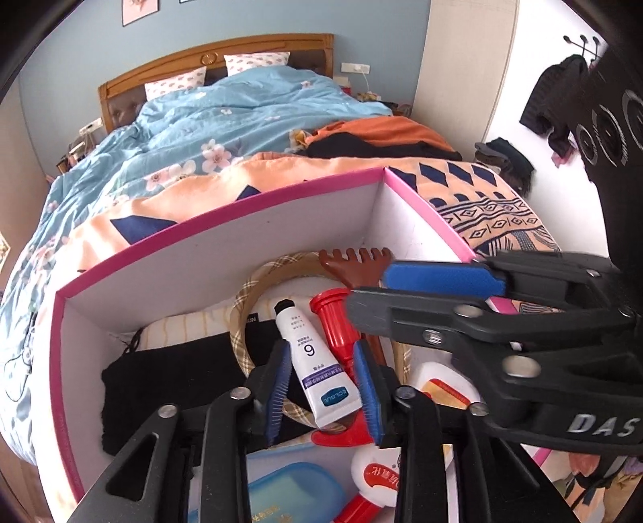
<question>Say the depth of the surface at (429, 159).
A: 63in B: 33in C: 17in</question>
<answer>C: 17in</answer>
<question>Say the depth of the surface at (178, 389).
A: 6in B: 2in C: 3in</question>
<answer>A: 6in</answer>
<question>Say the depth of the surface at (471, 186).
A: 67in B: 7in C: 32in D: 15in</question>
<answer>D: 15in</answer>
